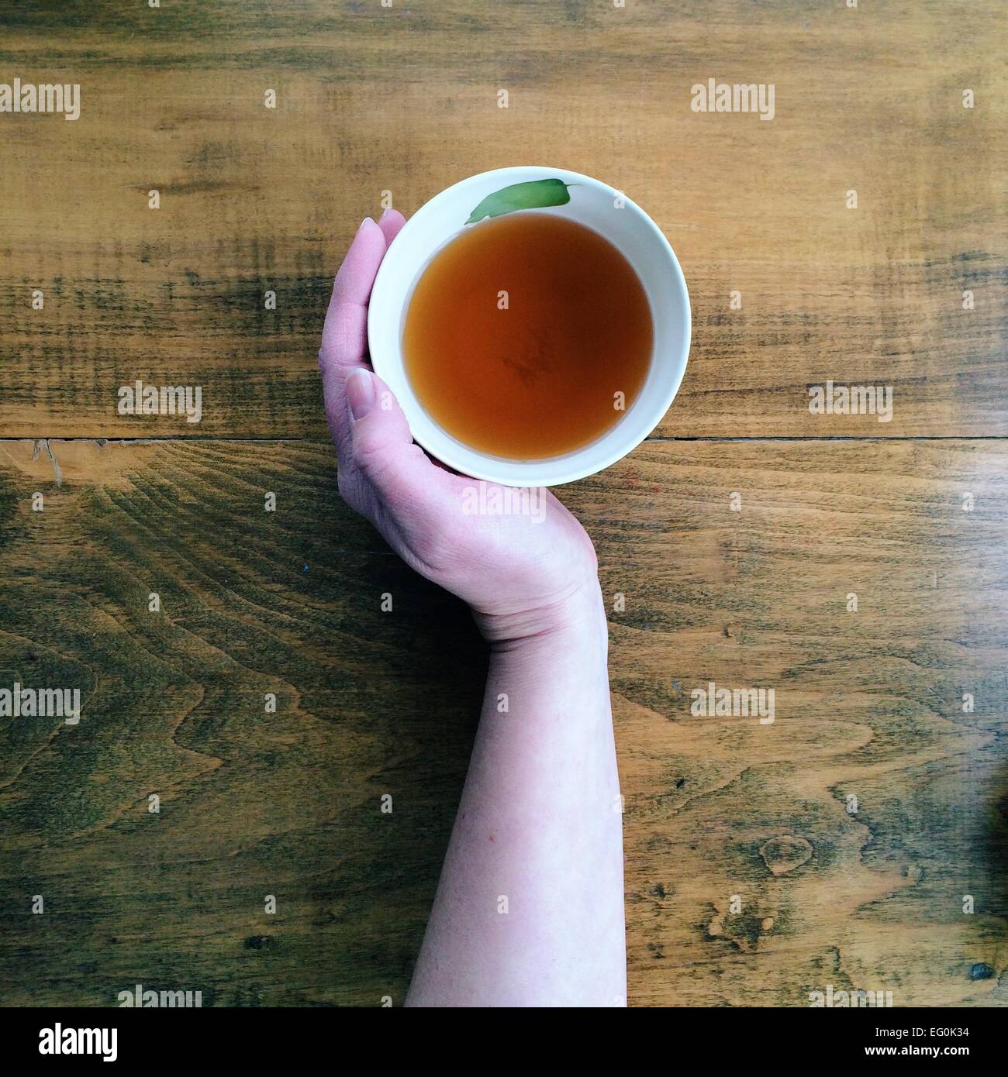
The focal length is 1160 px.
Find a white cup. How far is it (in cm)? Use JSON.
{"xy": [577, 209], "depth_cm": 44.3}
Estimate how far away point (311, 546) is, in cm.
54.4
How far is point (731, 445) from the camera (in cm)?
54.2
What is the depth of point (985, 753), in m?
0.55
